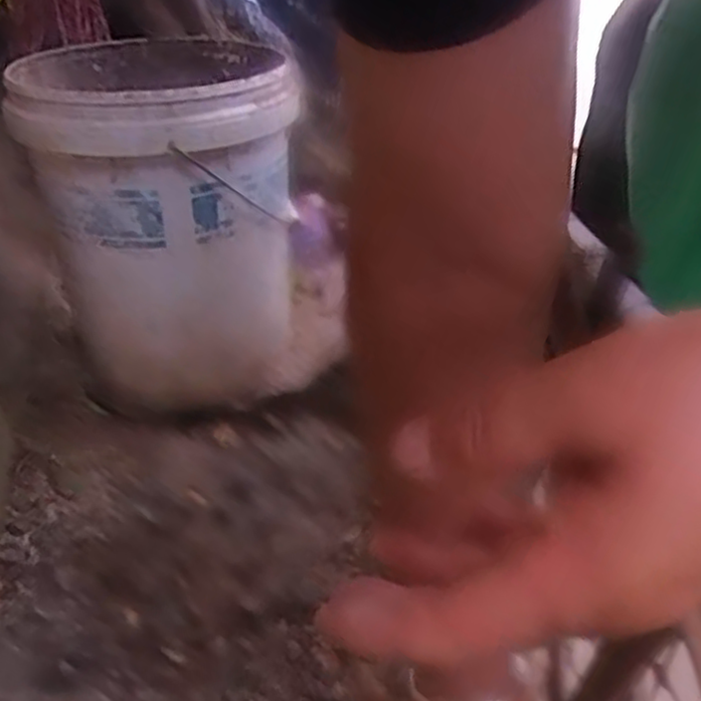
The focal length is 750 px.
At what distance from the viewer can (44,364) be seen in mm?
1052

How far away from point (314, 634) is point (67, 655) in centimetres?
22.4

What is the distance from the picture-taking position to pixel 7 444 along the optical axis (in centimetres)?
83.7

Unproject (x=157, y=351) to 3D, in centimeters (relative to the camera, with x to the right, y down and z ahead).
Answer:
(-23.0, 0.1, 88.8)

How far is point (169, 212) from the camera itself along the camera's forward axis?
794 mm

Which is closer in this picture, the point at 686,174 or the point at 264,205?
the point at 686,174

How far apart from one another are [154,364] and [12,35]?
1.566ft

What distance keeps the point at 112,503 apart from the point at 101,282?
0.25 m

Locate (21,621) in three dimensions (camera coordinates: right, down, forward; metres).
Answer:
(-0.311, 0.256, 0.697)

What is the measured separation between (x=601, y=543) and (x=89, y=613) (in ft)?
2.18

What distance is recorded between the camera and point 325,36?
125.4 centimetres

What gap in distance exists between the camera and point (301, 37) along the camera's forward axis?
1.22 metres

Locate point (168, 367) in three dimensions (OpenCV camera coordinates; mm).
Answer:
(-220, 20, 904)

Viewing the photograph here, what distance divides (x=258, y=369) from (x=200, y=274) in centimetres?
21.9

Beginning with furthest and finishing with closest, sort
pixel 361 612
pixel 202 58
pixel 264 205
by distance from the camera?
pixel 202 58 > pixel 264 205 > pixel 361 612

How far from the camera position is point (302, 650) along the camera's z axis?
2.199ft

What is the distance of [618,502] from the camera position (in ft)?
0.53

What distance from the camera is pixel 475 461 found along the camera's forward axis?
18.1cm

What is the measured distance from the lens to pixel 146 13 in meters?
1.01

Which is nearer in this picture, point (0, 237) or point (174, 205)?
point (174, 205)

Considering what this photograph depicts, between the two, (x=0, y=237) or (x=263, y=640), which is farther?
(x=0, y=237)

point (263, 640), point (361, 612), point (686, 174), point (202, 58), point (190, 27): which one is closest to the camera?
point (361, 612)

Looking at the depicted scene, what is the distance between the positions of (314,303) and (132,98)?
0.49 metres
